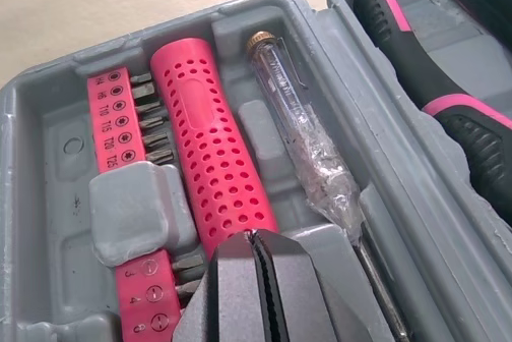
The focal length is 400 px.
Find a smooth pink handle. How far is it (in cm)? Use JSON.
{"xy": [228, 197], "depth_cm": 11.1}
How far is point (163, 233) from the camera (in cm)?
10.8
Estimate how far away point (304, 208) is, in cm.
11.5
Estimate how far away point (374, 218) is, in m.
0.10
